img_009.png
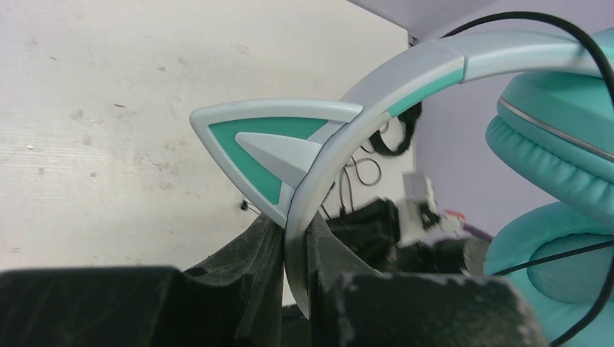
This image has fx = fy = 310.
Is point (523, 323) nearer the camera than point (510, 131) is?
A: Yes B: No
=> A
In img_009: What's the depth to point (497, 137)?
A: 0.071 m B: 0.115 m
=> B
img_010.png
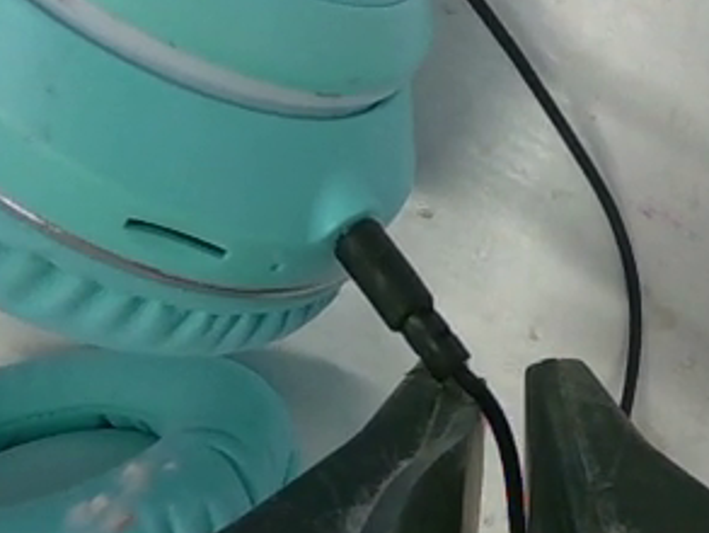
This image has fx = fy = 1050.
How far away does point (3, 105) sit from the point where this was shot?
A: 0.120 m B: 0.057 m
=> A
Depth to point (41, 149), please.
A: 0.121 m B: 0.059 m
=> A
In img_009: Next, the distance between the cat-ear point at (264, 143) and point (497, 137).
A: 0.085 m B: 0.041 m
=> A
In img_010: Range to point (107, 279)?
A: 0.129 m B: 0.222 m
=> A
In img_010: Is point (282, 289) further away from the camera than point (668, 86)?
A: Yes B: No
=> B
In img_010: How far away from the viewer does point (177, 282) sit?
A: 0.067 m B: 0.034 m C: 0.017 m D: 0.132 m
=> D
